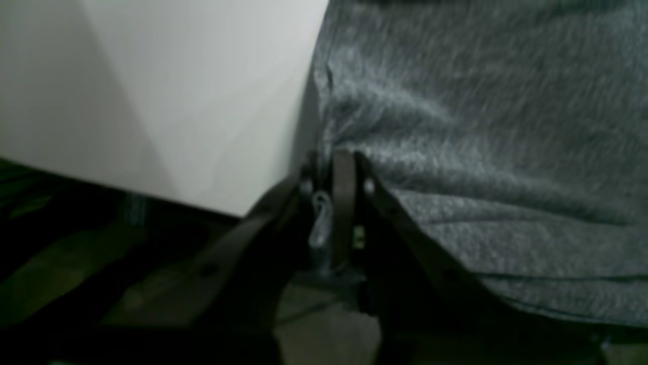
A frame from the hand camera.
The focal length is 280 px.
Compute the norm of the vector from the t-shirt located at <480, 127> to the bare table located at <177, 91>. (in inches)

The bare table located at <177, 91> lies at a distance from the t-shirt located at <480, 127> of about 6.6 inches.

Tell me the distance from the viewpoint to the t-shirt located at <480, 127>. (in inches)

The t-shirt located at <480, 127> appears at a camera distance of 5.9 inches.

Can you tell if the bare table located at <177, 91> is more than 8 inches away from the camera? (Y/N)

N

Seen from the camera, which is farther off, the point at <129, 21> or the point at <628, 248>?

Of the point at <129, 21> and the point at <628, 248>, the more remote from the camera is the point at <628, 248>.

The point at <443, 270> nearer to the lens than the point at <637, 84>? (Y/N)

Y

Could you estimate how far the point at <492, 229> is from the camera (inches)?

The point at <492, 229> sits 5.9 inches from the camera.

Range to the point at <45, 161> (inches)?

The camera's distance to the point at <45, 161> comes out to 6.2 inches.

